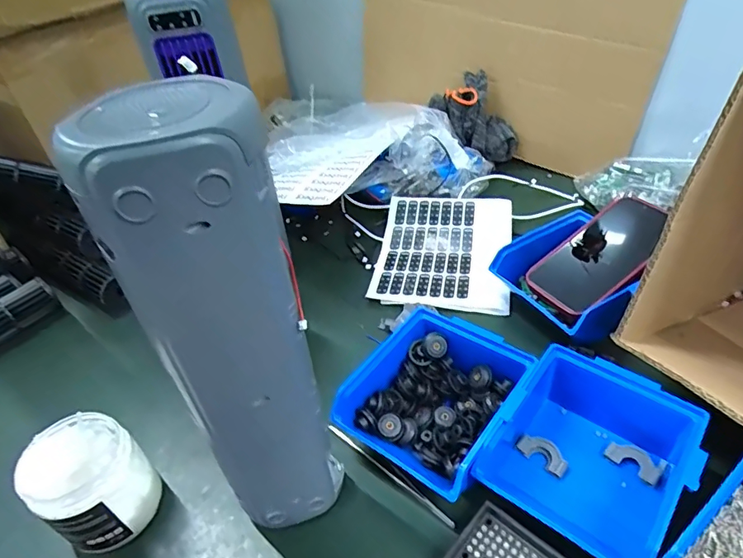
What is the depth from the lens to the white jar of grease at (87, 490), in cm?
37.8
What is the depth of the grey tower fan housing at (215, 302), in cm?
29.9
